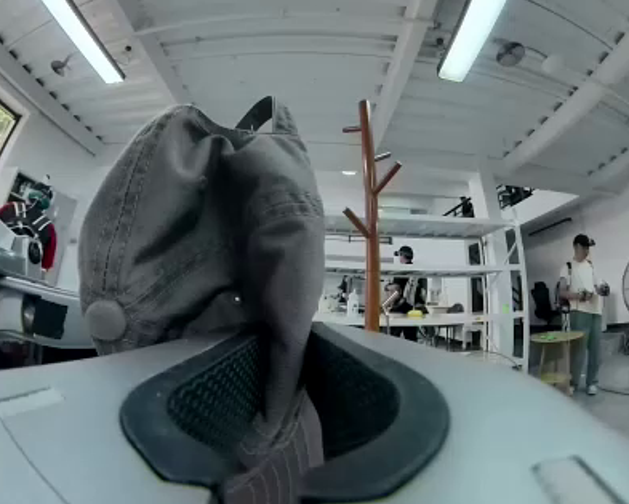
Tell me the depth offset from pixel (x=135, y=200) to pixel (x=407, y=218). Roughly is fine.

Approximately 1950 millimetres

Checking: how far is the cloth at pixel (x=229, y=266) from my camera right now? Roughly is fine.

Approximately 106 millimetres

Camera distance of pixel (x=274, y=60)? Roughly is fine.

Approximately 1562 millimetres

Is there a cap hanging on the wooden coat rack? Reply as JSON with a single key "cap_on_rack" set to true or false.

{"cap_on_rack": false}

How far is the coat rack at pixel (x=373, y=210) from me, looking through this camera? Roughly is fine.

Approximately 577 millimetres

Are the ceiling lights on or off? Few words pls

They're on

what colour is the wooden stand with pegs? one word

Brown

